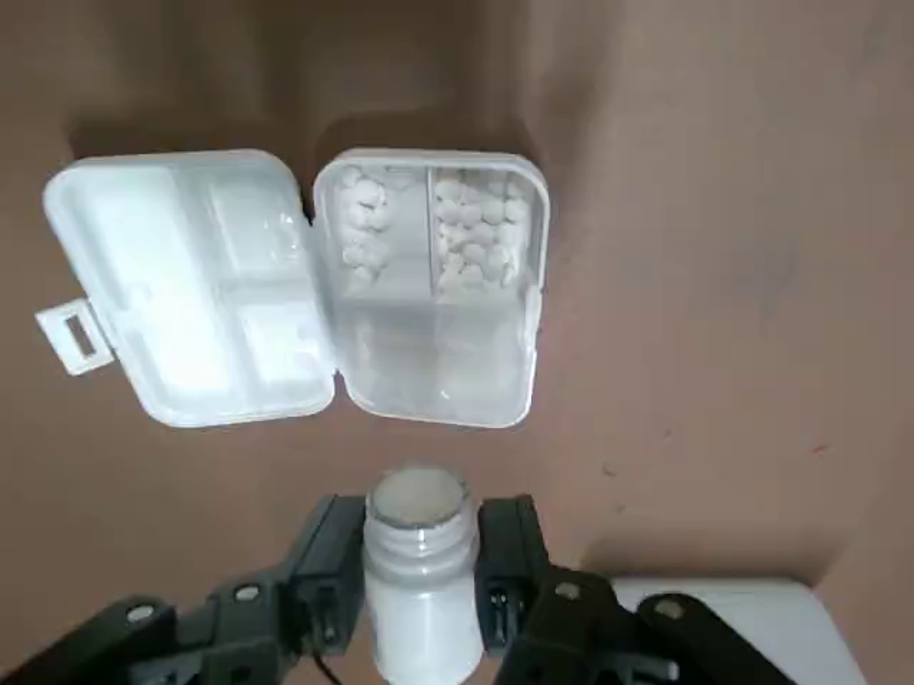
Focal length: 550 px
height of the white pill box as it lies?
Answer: 1.3 in
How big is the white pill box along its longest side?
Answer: 6.0 in
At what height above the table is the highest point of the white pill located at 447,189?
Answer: 0.7 in
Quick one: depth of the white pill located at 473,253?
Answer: 7.3 in
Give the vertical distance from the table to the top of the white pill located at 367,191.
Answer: 0.6 in
